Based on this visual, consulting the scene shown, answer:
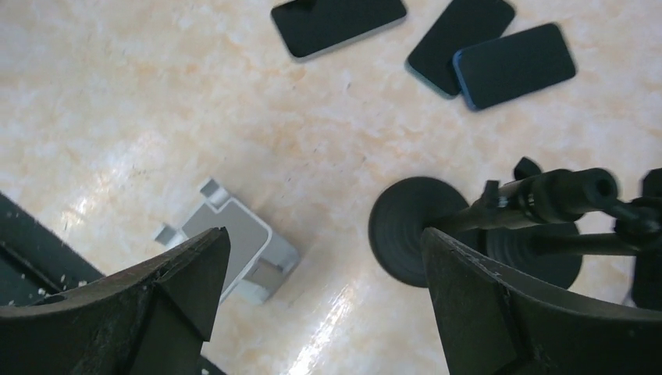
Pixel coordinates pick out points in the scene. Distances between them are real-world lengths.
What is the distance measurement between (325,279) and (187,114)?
0.723ft

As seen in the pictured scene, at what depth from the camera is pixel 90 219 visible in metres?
0.32

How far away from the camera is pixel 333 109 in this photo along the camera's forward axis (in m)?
0.36

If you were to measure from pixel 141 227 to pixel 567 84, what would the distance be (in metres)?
0.50

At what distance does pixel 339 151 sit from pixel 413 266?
0.14 m

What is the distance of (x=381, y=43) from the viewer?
383 millimetres

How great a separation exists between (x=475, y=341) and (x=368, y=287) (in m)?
0.25

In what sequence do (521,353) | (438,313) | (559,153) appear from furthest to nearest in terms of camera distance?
(559,153) → (438,313) → (521,353)

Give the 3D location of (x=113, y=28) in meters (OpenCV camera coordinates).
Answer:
(-0.232, -0.172, 0.356)

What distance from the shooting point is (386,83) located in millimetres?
376

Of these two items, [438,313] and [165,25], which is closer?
[438,313]

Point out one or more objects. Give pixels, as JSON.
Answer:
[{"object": "silver phone stand", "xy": [234, 254]}]

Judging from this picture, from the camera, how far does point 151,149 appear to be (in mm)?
339

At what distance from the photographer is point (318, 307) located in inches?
12.97

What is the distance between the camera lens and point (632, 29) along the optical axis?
16.61 inches

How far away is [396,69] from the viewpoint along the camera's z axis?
1.247 feet

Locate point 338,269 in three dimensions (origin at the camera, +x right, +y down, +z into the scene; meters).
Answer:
(0.007, 0.079, 0.337)

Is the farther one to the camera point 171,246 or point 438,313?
point 171,246
